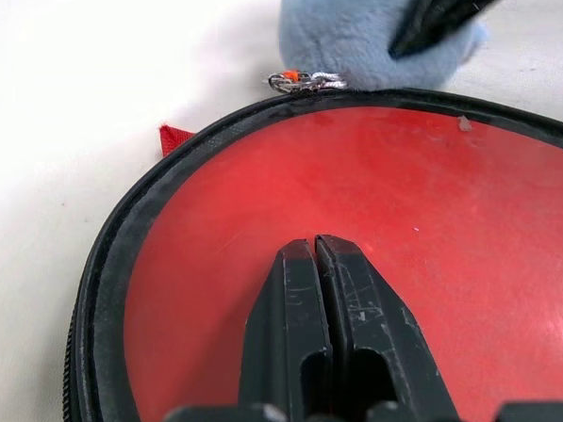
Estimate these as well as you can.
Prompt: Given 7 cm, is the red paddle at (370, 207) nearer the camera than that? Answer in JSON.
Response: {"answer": false}

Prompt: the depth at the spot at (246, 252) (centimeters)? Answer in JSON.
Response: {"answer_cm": 10.9}

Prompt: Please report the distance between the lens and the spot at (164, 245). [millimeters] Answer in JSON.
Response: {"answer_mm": 108}

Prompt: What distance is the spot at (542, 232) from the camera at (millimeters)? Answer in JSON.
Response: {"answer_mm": 117}

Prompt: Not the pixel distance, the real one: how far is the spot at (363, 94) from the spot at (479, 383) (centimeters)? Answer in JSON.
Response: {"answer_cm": 10.8}

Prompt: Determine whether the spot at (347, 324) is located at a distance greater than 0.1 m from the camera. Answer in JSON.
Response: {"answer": false}

